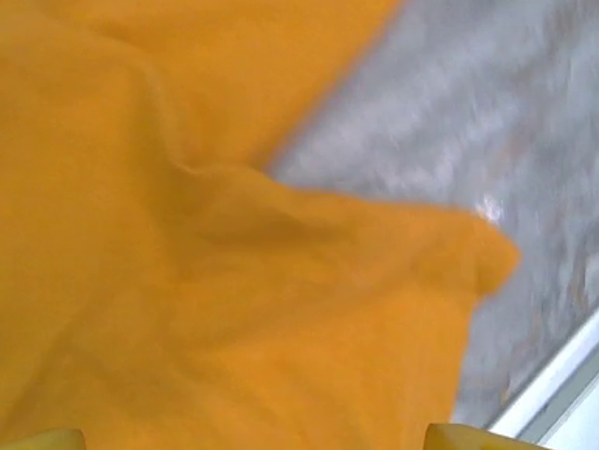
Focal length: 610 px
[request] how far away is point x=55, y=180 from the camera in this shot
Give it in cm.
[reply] Estimated at 18.3 cm.
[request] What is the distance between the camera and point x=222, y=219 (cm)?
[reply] Looks like 19.4 cm.
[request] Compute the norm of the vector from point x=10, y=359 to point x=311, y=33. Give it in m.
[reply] About 0.144 m apart.
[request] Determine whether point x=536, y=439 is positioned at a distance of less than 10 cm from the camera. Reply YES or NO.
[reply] NO.
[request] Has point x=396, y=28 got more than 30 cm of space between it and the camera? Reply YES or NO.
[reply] NO.
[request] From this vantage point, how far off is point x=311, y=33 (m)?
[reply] About 0.209 m.
